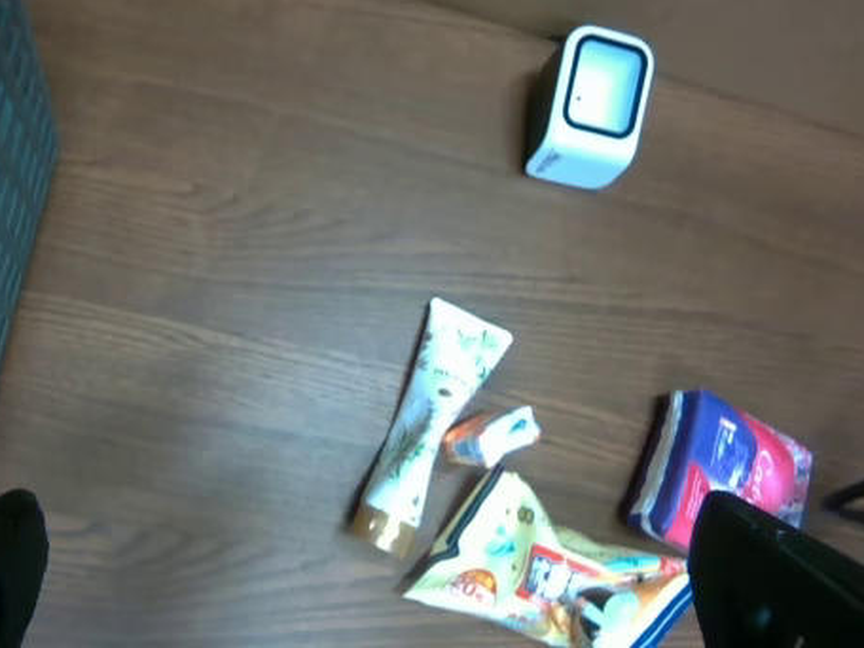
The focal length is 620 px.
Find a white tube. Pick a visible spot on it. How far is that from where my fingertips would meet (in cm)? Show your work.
Where the fingertips would meet: pixel (352, 526), depth ≈ 9.5 cm
White tube: pixel (465, 343), depth ≈ 52.5 cm
Ahead = object depth − fingertip depth = 52.5 − 9.5 = 43.0 cm
Right of the fingertips ≈ 9.2 cm
Down from the fingertips ≈ -0.4 cm
Total distance = √(ahead² + right² + down²) = √(43.0² + 9.2² + (-0.4)²) = 44.0 cm
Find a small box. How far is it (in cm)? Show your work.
Location: (595, 76)
Opposite edges: (571, 184), (604, 28)
Size in pixels = √((604 − 571)² + (184 − 28)²) = 159 px
Physical size ≈ 13.9 cm
Depth = focal length × physical size ÷ size in pixels = 620 × 13.9 ÷ 159 = 54.2 cm
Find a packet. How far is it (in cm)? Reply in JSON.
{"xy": [578, 592], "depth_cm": 46.9}
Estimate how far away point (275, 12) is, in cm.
58.7
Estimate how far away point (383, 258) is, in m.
0.556
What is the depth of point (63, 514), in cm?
45.9
